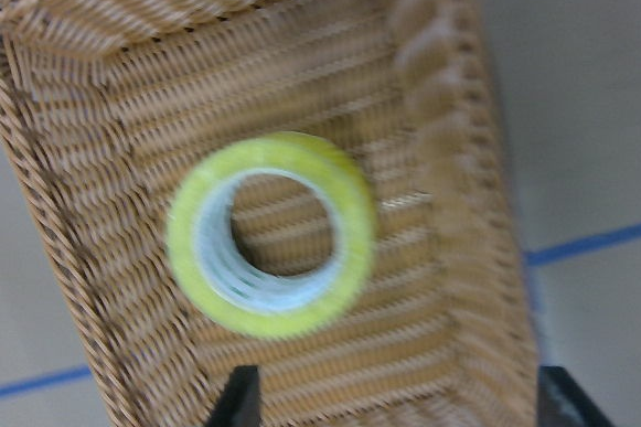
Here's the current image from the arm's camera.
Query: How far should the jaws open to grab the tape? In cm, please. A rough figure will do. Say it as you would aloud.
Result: eleven centimetres
